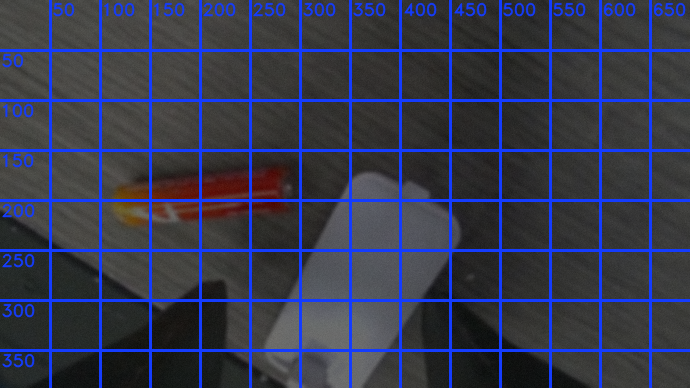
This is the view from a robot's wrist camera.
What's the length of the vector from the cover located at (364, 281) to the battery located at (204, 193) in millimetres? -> 43 millimeters.
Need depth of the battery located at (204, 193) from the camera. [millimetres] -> 141 millimeters.
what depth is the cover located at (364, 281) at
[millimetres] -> 150 millimeters.
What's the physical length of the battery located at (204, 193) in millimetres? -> 44 millimeters.
